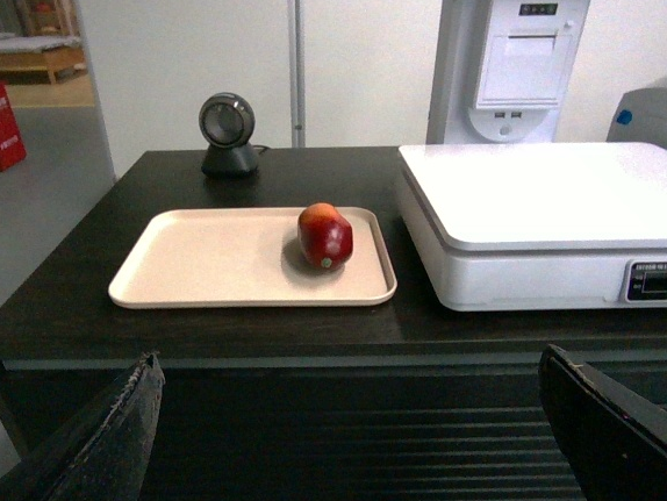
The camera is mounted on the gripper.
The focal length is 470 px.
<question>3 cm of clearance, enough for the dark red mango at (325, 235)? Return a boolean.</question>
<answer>false</answer>
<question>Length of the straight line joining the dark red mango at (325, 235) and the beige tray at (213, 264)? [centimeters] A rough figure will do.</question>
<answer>approx 14 cm</answer>
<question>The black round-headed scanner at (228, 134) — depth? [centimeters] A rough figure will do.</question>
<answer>Approximately 77 cm.</answer>
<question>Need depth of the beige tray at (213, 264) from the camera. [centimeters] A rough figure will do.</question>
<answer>Its depth is about 54 cm.</answer>
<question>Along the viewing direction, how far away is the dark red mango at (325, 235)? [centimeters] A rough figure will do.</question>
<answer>It's roughly 50 cm from the lens.</answer>
